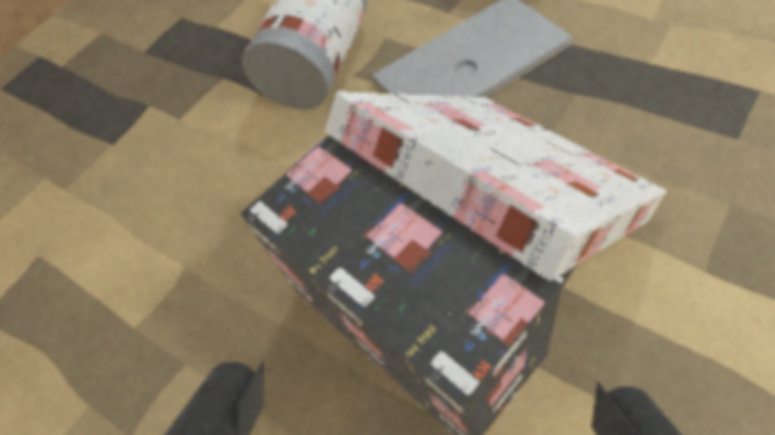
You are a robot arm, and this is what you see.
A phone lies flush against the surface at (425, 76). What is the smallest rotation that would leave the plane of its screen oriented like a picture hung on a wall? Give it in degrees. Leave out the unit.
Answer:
90
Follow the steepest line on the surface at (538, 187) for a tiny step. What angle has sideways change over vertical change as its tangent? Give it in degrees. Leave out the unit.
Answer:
48
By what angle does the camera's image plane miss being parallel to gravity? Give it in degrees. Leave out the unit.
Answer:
56
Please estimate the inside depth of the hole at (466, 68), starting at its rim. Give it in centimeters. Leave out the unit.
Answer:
0.4
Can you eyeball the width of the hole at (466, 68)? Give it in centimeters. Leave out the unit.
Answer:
1.7
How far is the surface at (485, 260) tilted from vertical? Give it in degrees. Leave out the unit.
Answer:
90
